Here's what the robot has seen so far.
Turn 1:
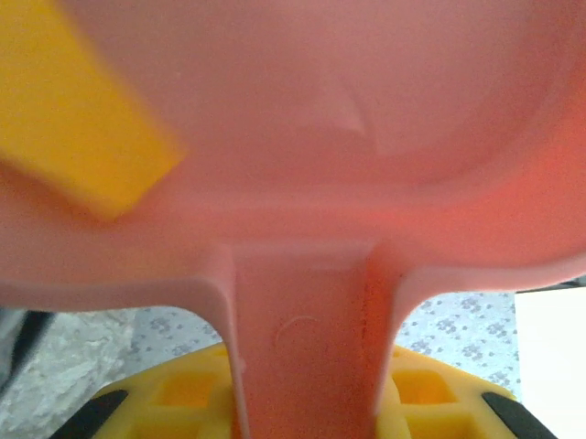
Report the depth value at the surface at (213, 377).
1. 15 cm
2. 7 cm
2
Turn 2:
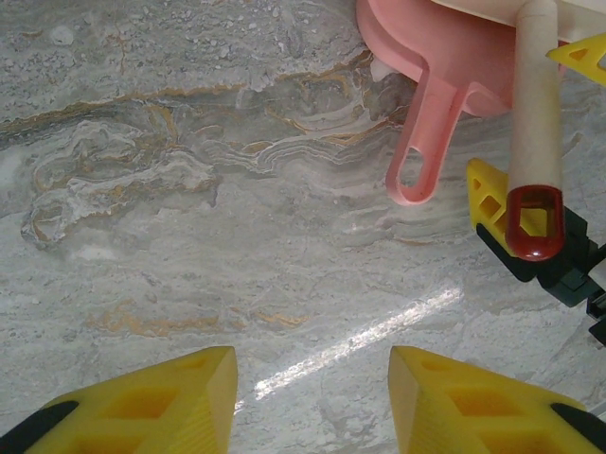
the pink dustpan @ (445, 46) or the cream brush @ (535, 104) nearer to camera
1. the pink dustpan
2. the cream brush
2
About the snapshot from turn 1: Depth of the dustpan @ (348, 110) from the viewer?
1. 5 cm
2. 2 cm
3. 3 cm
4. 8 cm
4
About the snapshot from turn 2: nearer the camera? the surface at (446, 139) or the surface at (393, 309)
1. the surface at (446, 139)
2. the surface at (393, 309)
1
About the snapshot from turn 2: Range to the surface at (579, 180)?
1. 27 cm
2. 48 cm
1
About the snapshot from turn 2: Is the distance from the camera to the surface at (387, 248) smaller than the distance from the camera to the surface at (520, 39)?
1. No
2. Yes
1
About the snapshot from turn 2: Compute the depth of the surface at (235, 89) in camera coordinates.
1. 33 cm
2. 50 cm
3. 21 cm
3
